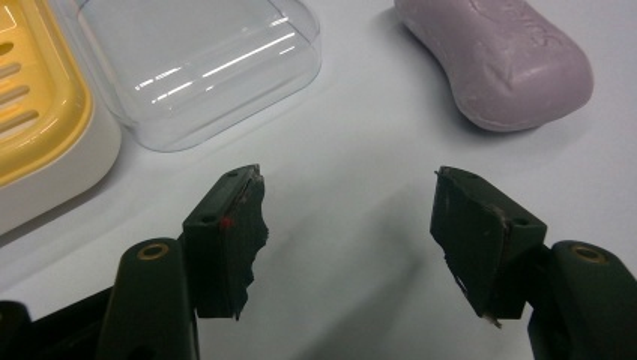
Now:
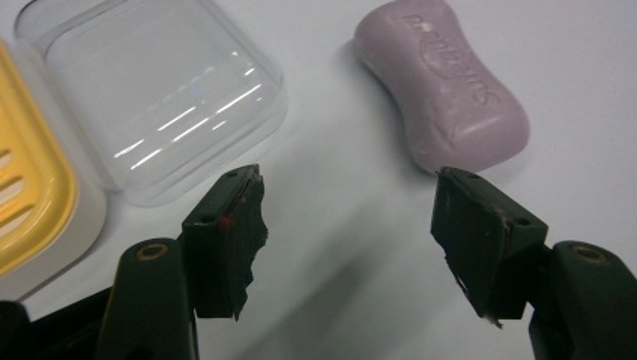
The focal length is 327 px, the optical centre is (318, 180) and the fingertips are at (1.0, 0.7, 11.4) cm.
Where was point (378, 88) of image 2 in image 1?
[418, 50]
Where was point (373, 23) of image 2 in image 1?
out of view
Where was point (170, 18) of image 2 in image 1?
out of view
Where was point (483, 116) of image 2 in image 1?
[543, 56]
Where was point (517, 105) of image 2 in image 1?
[579, 50]
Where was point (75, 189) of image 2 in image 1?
[91, 108]
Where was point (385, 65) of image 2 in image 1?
[428, 18]
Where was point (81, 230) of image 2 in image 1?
[93, 156]
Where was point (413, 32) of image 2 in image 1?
out of view
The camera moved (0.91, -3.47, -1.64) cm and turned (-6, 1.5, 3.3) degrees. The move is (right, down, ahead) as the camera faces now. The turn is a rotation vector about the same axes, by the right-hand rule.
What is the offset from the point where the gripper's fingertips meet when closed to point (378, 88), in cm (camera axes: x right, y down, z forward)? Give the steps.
Match in image 1: (418, 50)
Lens distortion: small
Corrected for the turn = (418, 50) rotated by (6, -1.5, -3.3) degrees = (404, 4)
Parallax in y = 4 - 88 = -84 px
Pixels from centre = 4 - 180 = -176 px
Depth = (focal length · move down - pixels from centre · move ahead) / parallax = (327 · (-3.47) - (-176) · (-1.64)) / (-84) = (-1134.69 - 288.64) / (-84) = -1423.33 / (-84) = 16.9 cm
Right of the camera = (x - centre x) · depth / focal length = (378 - 318) · 16.9 / 327 = 3.1 cm
Down from the camera = (y - centre y) · depth / focal length = (88 - 180) · 16.9 / 327 = -4.8 cm
From the fingertips = (right, down, depth) - fingertips = (3.1, -4.8, 16.9) - (1.0, 0.7, 11.4) = (2.1, -5.5, 5.5) cm
Between the fingers? no
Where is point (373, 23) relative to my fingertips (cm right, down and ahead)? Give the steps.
Match in image 1: out of view, so can't triangulate
Depth ≈ 15.0 cm
Right of the camera = (x - centre x) · depth / focal length = (373 - 318) · 15.0 / 327 = 2.5 cm
Down from the camera = (y - centre y) · depth / focal length = (23 - 180) · 15.0 / 327 = -7.2 cm
From the fingertips = (right, down, depth) - fingertips = (2.5, -7.2, 15.0) - (1.0, 0.7, 11.4) = (1.5, -7.9, 3.6) cm
Between the fingers? no
